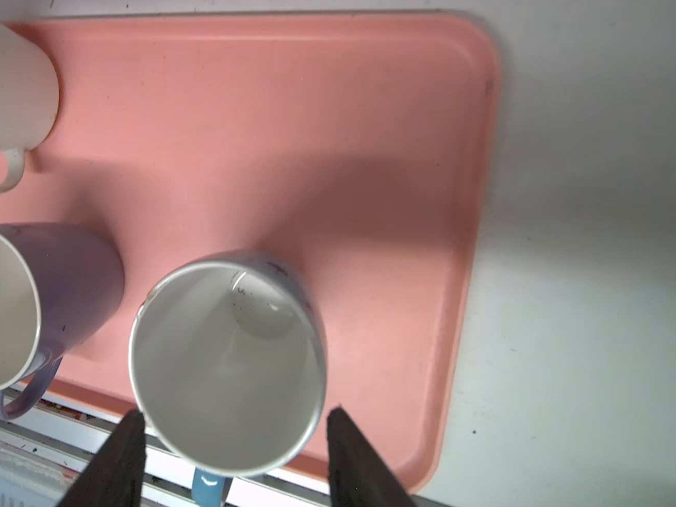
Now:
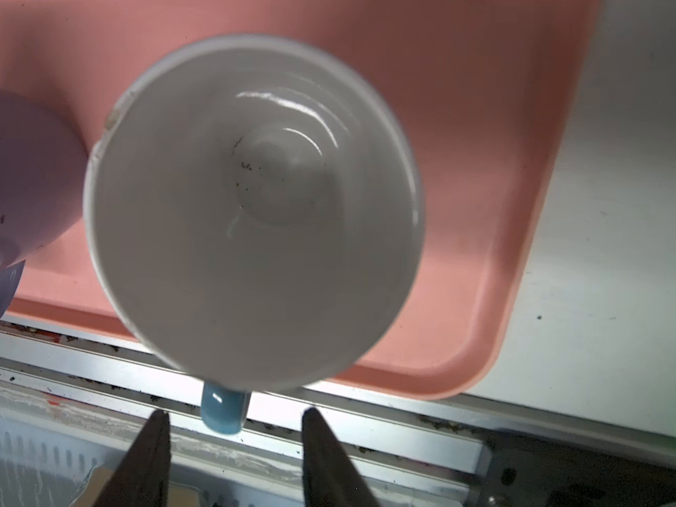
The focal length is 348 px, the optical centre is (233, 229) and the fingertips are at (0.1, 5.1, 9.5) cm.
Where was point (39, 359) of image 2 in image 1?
[60, 433]
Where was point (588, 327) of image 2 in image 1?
[514, 444]
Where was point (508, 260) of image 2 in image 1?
[441, 382]
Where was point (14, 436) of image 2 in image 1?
[27, 506]
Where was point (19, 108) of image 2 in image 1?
[79, 240]
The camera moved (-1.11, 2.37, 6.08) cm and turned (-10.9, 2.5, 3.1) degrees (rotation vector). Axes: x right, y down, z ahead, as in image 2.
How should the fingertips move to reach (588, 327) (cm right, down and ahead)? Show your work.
In image 1: (514, 444)
Lens distortion: small
With the camera's turn undone = (514, 444) rotated by (10.9, -2.5, -3.1) degrees = (476, 343)
Shift in x = 476 − 588 = -112 px
Pixels from centre = 476 − 233 = 243 px
Depth = (focal length × move right − pixels from centre × move ahead) ÷ shift = (348 × (-1.11) − 243 × 6.08) ÷ (-112) = (-386.28 − 1477.44) ÷ (-112) = -1863.72 ÷ (-112) = 16.6 cm
Right of the camera ≈ 17.0 cm
Down from the camera ≈ 4.4 cm
Offset = (right, down, depth) − fingertips = (17.0, 4.4, 16.6) − (0.1, 5.1, 9.5) = (16.9, -0.7, 7.1) cm
Would the fingertips close on that exact spot? no
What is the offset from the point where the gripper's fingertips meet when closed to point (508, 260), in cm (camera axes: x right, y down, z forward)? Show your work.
In image 1: (441, 382)
Lens distortion: small
With the camera's turn undone = (441, 382) rotated by (10.9, -2.5, -3.1) degrees = (415, 296)
Shift in x = 415 − 508 = -93 px
Pixels from centre = 415 − 233 = 182 px
Depth = (focal length × move right − pixels from centre × move ahead) ÷ shift = (348 × (-1.11) − 182 × 6.08) ÷ (-93) = (-386.28 − 1106.56) ÷ (-93) = -1492.84 ÷ (-93) = 16.1 cm
Right of the camera = (x − centre x) × depth ÷ focal length = (508 − 233) × 16.1 ÷ 348 = 12.7 cm
Down from the camera = (y − centre y) × depth ÷ focal length = (260 − 229) × 16.1 ÷ 348 = 1.4 cm
Offset = (right, down, depth) − fingertips = (12.7, 1.4, 16.1) − (0.1, 5.1, 9.5) = (12.6, -3.7, 6.6) cm
Would the fingertips close on that exact spot? no
